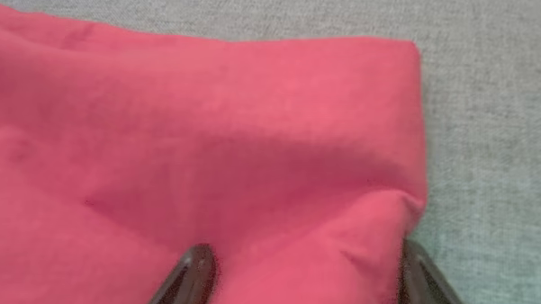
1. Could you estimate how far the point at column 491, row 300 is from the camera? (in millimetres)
Approximately 88 mm.
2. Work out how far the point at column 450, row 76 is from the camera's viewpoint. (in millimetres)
Approximately 137 mm.
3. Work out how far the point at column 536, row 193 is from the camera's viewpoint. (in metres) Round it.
Approximately 0.10 m.
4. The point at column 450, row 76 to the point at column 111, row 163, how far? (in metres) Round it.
Approximately 0.10 m.
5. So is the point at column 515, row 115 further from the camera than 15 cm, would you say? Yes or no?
No.
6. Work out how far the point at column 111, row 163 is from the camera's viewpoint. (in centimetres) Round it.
Approximately 11 cm.
